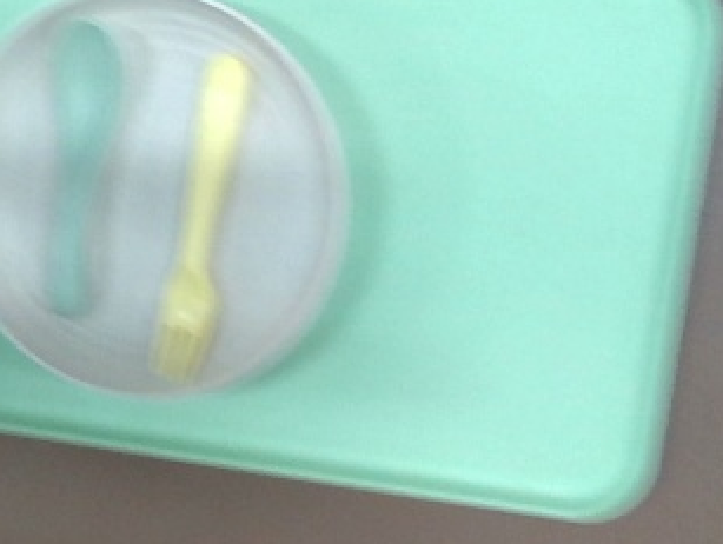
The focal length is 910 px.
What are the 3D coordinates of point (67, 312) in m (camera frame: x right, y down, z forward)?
(-0.150, 0.020, 0.469)

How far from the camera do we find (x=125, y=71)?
44.5 centimetres

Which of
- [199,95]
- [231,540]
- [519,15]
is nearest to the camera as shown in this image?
[519,15]

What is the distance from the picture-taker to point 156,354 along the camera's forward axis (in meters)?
0.462

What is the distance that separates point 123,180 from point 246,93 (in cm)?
7.7

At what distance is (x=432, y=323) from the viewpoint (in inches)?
17.50

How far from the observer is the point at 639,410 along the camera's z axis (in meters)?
0.435

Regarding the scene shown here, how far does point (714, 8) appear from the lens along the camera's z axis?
396mm

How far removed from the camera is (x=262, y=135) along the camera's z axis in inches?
17.35

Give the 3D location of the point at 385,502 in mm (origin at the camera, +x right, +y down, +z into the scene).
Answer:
(12, 117, 464)

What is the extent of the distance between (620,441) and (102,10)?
1.067 feet

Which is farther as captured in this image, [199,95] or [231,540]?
[231,540]

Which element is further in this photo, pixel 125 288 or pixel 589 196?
pixel 125 288

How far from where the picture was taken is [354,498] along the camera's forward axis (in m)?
0.466

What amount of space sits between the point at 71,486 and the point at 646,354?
0.305 m

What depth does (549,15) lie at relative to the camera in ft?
1.351

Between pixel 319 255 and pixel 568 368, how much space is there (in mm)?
132

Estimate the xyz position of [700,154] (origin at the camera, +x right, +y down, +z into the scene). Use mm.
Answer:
(155, -54, 413)

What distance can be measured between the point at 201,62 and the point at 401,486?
0.759ft

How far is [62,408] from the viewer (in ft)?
1.580

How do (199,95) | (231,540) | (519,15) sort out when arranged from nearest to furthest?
(519,15), (199,95), (231,540)

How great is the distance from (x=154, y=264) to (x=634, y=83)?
24.8 cm

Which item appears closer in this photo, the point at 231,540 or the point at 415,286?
the point at 415,286
